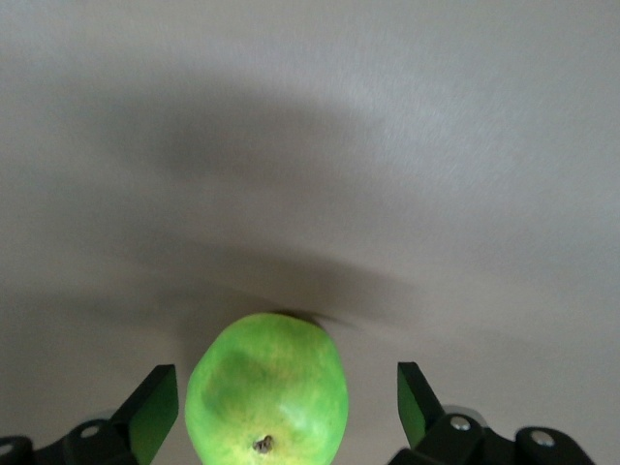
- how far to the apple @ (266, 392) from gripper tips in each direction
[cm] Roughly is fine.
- Approximately 1 cm to the left, 0 cm down and 1 cm back.
